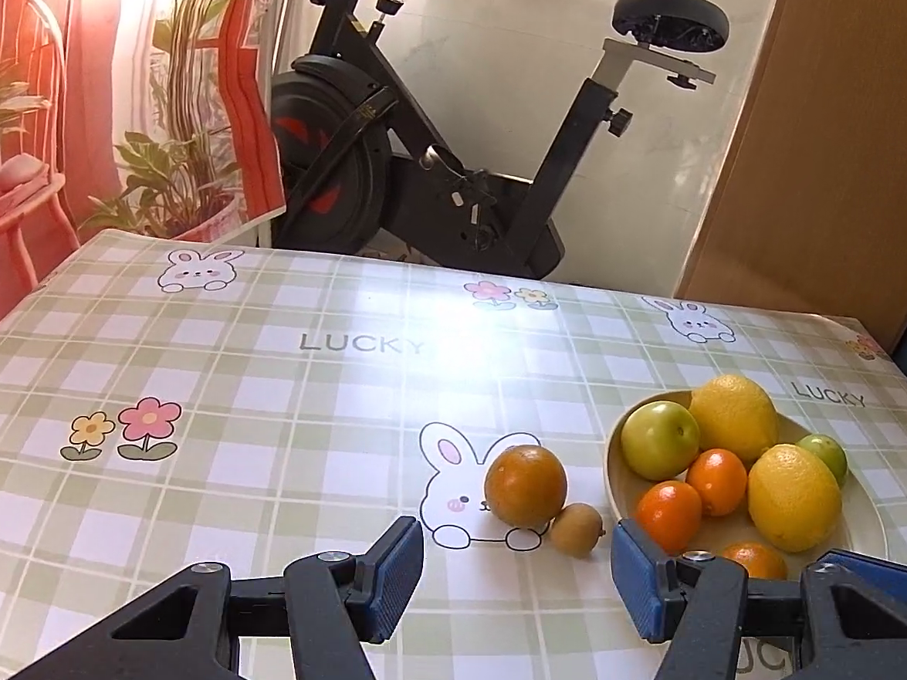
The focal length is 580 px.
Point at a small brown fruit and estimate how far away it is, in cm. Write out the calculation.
Pixel: (527, 484)
Edges: (525, 445), (525, 527)
Size in pixels = 527 - 445 = 82 px
True size ≈ 4.1 cm
Distance from the camera = focal length × true size / size in pixels = 580 × 4.1 / 82 = 29.0 cm
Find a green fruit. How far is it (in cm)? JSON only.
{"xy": [824, 445], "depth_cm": 32.6}
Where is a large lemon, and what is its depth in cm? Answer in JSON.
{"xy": [793, 491], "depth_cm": 28.6}
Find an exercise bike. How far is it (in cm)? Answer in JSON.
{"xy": [339, 104], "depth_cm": 104.1}
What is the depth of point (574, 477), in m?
0.338
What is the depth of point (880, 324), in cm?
64.8
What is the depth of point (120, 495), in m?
0.251
